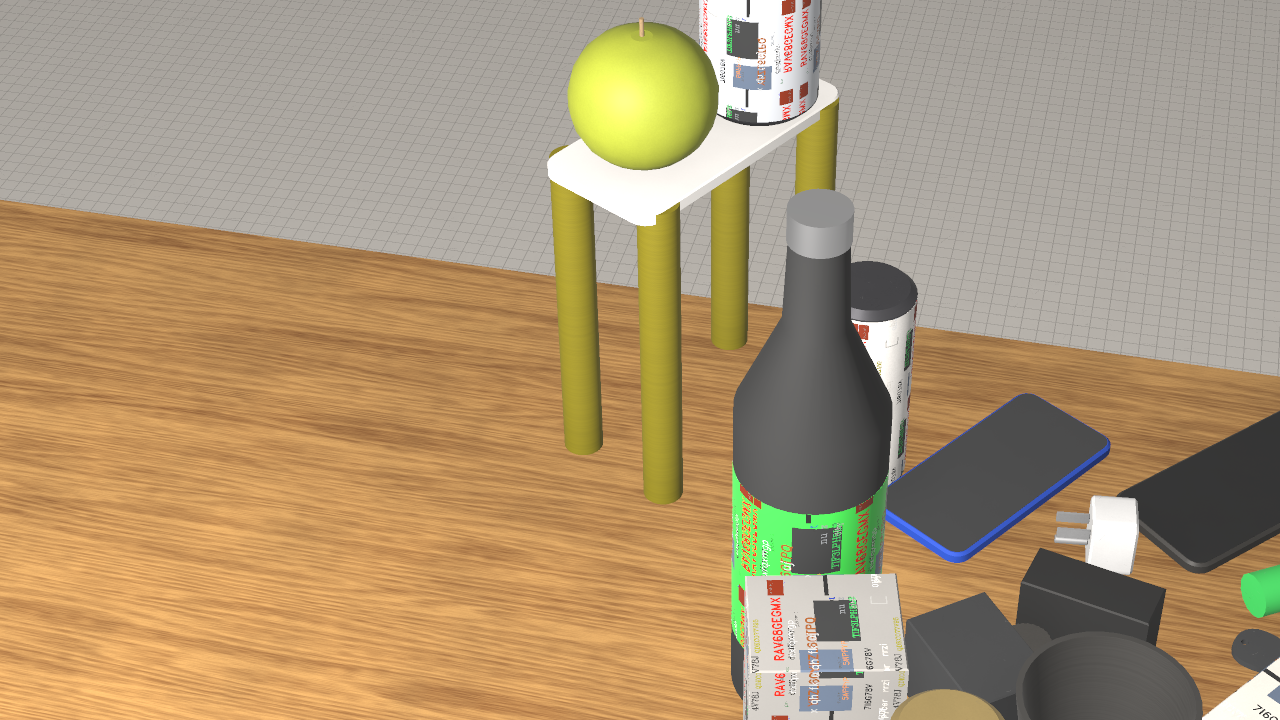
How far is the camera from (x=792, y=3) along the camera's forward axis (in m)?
1.152

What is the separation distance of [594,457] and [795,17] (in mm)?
299

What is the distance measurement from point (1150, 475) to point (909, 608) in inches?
7.20

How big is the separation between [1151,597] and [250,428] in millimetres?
541

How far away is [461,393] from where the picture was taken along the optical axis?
53.18 inches

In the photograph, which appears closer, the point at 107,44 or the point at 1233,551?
the point at 1233,551

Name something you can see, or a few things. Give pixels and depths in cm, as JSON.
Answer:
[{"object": "phone", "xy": [992, 477], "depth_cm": 127.0}, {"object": "box", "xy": [967, 652], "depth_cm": 110.5}]

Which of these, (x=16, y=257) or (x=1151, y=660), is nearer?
(x=1151, y=660)

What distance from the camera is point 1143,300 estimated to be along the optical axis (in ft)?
8.887

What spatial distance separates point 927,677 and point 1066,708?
0.073 meters

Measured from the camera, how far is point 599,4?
3291 millimetres

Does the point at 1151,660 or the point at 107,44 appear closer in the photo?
the point at 1151,660

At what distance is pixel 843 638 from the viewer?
101.8 cm

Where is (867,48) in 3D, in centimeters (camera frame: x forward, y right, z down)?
(317.8, 32.9, -45.0)

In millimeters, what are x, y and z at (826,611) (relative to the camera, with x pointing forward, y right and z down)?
(1032, 87, 118)

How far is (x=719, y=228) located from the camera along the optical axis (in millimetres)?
1321

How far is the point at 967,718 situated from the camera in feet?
3.163

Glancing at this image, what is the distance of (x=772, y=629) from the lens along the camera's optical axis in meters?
1.023
